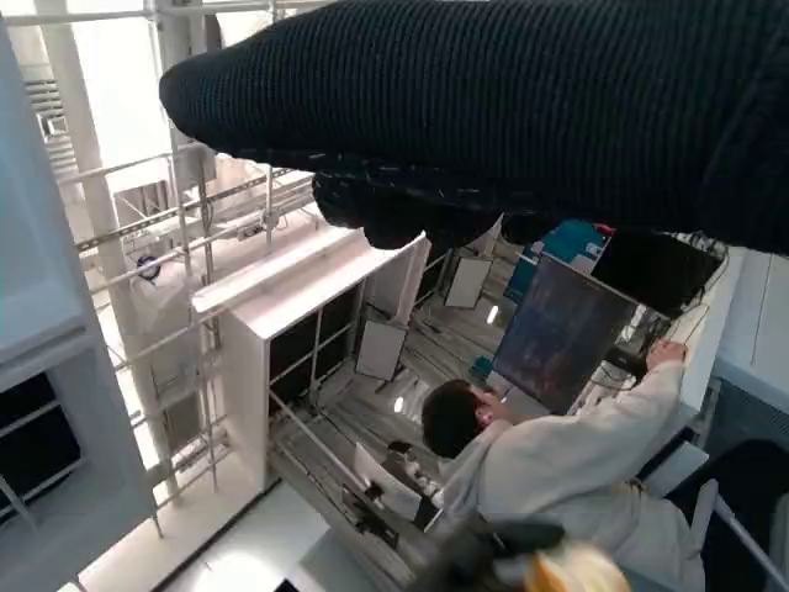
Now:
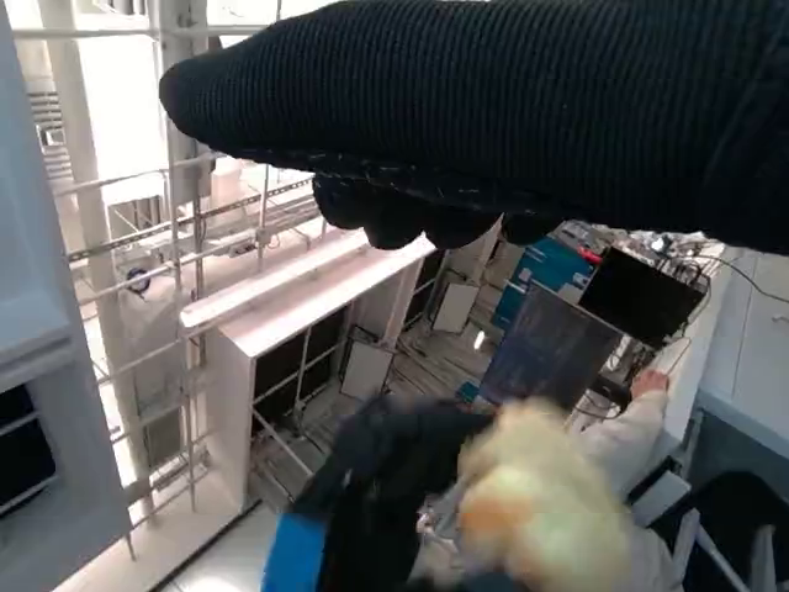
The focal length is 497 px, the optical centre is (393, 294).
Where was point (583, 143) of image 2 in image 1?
on the gripper
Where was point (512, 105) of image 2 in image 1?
on the gripper
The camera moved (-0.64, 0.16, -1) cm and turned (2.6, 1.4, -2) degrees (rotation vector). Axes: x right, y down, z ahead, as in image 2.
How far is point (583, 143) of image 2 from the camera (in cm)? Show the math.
In image 1: it moves with the camera, so can't triangulate
Estimated depth ≈ 5.7 cm
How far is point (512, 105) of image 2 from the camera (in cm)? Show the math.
In image 1: it moves with the camera, so can't triangulate
Estimated depth ≈ 5.9 cm
